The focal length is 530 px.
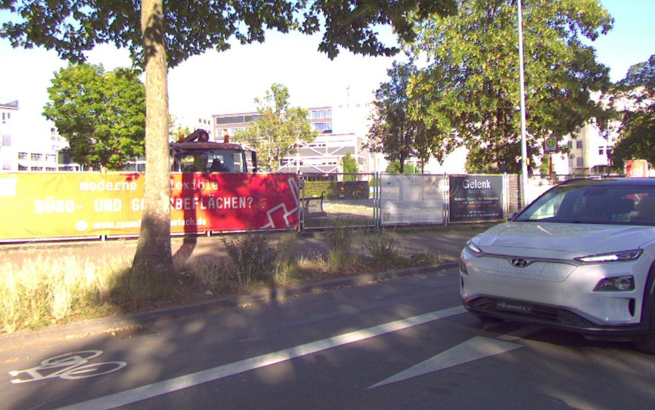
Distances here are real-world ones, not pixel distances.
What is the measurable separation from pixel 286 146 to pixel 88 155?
14532 mm

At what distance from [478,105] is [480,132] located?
96.3 inches

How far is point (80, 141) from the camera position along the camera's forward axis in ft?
104

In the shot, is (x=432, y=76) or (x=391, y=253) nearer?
(x=391, y=253)

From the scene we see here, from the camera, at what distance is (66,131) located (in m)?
29.6

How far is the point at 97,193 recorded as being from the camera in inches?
461

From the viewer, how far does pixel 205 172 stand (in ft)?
42.7

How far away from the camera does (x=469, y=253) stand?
5.77 meters

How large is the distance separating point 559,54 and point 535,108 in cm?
224

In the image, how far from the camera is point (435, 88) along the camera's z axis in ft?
74.9

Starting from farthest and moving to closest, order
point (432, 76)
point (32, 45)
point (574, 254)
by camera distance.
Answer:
1. point (432, 76)
2. point (32, 45)
3. point (574, 254)

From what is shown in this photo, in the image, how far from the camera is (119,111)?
34518mm

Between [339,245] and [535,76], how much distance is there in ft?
49.4

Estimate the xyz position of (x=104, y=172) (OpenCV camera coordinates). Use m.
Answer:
(-5.20, -0.71, 11.81)

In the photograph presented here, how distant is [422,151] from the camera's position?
83.4 feet

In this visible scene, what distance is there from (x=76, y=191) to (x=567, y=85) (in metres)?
17.1

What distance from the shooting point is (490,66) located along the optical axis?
2014cm

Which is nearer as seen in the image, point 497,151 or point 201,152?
point 201,152

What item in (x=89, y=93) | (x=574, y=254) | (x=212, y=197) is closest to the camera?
(x=574, y=254)

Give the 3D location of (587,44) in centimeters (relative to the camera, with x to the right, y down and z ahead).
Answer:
(982, -593, 2116)

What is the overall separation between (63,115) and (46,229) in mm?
21841

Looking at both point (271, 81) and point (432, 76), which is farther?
point (271, 81)

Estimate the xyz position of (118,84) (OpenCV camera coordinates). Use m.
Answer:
(-12.63, -6.95, 30.43)
